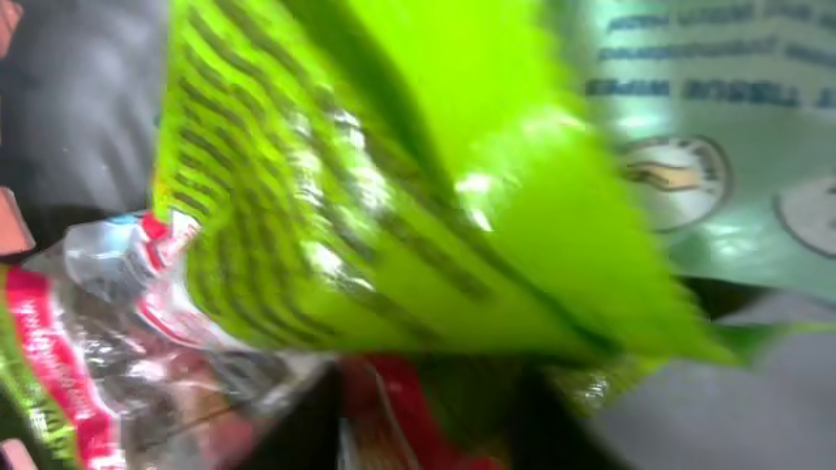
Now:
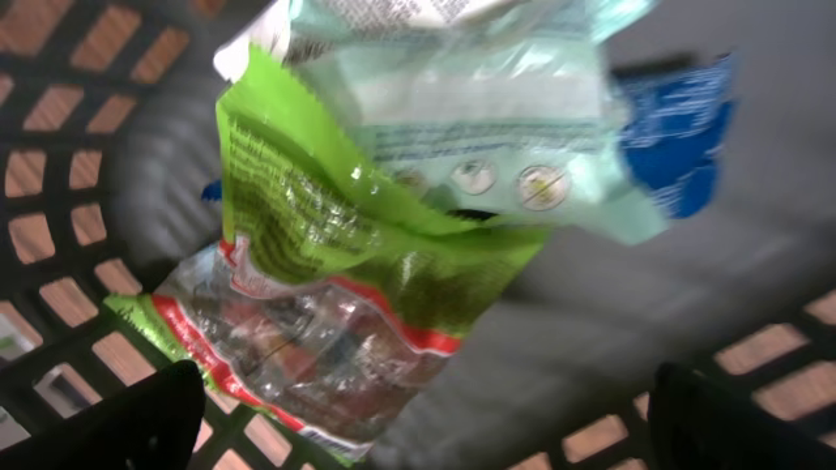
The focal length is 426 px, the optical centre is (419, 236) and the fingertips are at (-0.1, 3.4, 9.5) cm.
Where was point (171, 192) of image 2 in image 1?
[130, 110]
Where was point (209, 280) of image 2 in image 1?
[111, 276]
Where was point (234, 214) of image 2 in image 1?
[177, 167]
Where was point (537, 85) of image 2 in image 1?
out of view
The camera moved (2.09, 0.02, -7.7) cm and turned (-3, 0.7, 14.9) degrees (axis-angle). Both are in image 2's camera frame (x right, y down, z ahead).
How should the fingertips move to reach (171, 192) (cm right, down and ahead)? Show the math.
In image 1: (130, 110)
Lens distortion: small
Without the rotation = (130, 110) rotated by (3, -0.7, -14.9) degrees = (93, 166)
Disparity in x = 93 - 171 = -78 px
Pixels from centre = 93 - 419 = -326 px
Depth = (focal length * move right - pixels from centre * move ahead) / disparity = (426 * 2.09 - (-326) * (-7.7)) / (-78) = (890.34 - 2510.2) / (-78) = -1619.86 / (-78) = 20.8 cm
Right of the camera = (x - centre x) * depth / focal length = (171 - 419) * 20.8 / 426 = -12.1 cm
Down from the camera = (y - centre y) * depth / focal length = (192 - 236) * 20.8 / 426 = -2.1 cm
Offset = (right, down, depth) - fingertips = (-12.1, -2.1, 20.8) - (-0.1, 3.4, 9.5) = (-12.0, -5.5, 11.3) cm
Between the fingers? no
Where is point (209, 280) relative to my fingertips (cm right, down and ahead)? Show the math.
In image 1: (111, 276)
Lens distortion: small
Without the rotation = (111, 276) rotated by (3, -0.7, -14.9) degrees = (124, 333)
Disparity in x = 124 - 209 = -85 px
Pixels from centre = 124 - 419 = -295 px
Depth = (focal length * move right - pixels from centre * move ahead) / disparity = (426 * 2.09 - (-295) * (-7.7)) / (-85) = (890.34 - 2271.5) / (-85) = -1381.16 / (-85) = 16.2 cm
Right of the camera = (x - centre x) * depth / focal length = (209 - 419) * 16.2 / 426 = -8.0 cm
Down from the camera = (y - centre y) * depth / focal length = (280 - 236) * 16.2 / 426 = 1.7 cm
Offset = (right, down, depth) - fingertips = (-8.0, 1.7, 16.2) - (-0.1, 3.4, 9.5) = (-7.9, -1.7, 6.7) cm
Between the fingers? no
